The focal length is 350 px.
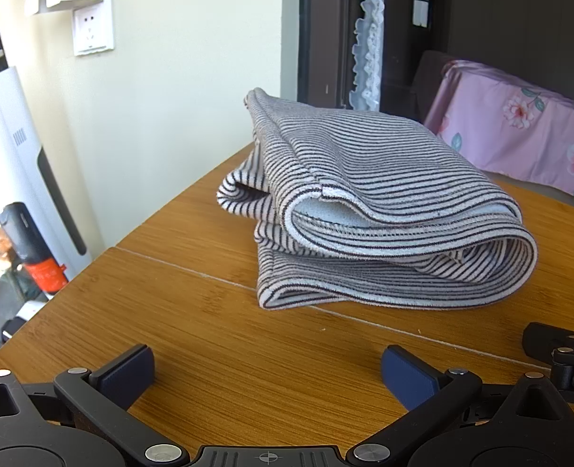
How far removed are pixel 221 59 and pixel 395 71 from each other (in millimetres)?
3687

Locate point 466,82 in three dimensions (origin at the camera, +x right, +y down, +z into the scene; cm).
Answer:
(56.8, -48.8, 94.3)

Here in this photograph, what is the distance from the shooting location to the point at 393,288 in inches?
7.05

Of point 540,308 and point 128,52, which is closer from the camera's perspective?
point 540,308

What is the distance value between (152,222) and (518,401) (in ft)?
0.811

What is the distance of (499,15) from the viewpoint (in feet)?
7.105

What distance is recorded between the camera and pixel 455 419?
0.073 m

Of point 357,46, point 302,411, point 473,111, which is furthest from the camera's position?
point 473,111

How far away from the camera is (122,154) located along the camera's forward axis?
61.8 cm

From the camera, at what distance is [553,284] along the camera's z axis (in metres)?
0.205

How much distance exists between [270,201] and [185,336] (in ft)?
0.260

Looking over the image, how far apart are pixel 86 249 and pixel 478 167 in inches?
46.15

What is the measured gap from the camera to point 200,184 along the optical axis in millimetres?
304

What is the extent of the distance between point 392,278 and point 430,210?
0.144 ft

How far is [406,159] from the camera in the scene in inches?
7.85

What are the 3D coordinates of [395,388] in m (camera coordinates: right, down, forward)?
(0.044, 0.061, 0.126)

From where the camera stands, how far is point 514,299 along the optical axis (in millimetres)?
192

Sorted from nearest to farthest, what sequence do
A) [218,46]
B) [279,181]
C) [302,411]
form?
1. [302,411]
2. [279,181]
3. [218,46]

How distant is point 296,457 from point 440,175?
6.60 inches

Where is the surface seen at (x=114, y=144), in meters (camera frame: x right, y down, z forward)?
(-0.329, -0.179, 0.609)

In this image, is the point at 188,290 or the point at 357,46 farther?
the point at 357,46

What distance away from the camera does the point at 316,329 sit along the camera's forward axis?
6.73 inches

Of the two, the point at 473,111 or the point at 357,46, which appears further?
the point at 473,111
